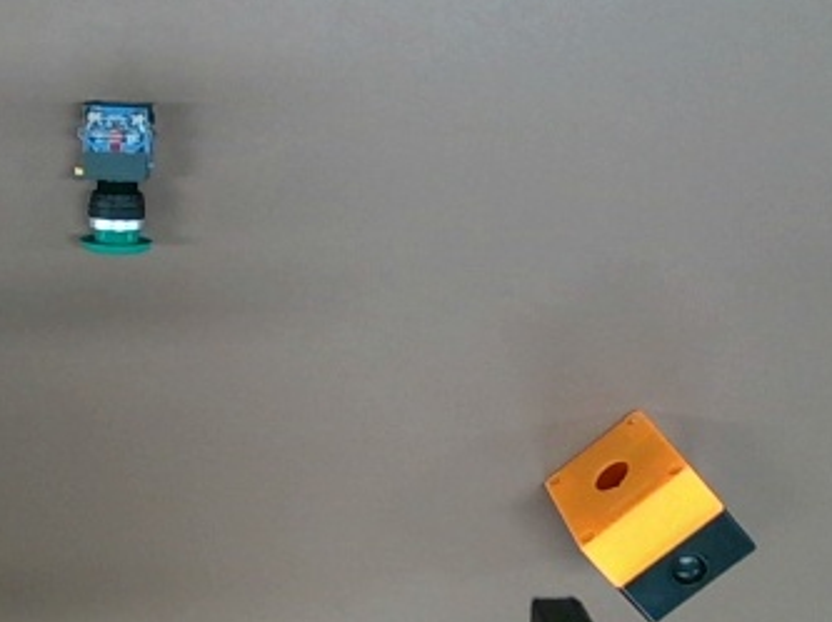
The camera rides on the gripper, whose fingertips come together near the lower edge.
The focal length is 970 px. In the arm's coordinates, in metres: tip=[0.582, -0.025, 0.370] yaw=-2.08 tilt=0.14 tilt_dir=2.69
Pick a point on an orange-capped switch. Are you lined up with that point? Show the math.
Orange-capped switch: pixel (635, 505)
Spot straight below the gripper: (278, 205)
Offset right in the image ≈ 0.185 m
Offset up in the image ≈ -0.150 m
Image right, in the arm's axes = (cos(yaw), sin(yaw)) = (cos(-2.08), sin(-2.08)) = (-0.487, -0.873)
Image up, in the arm's axes = (-sin(yaw), cos(yaw)) = (0.873, -0.487)
Move = offset right · image right + offset up · image up = 0.185 · (-0.487, -0.873) + (-0.150) · (0.873, -0.487) = (-0.221, -0.088) m
Goal = tip + move = (0.582, -0.025) + (-0.221, -0.088) = (0.361, -0.113) m
Distance to move = √((-0.221)² + (-0.088)²) = 0.238 m
Lined up (within 0.02 m)? 0.238 ≥ 0.02, so no
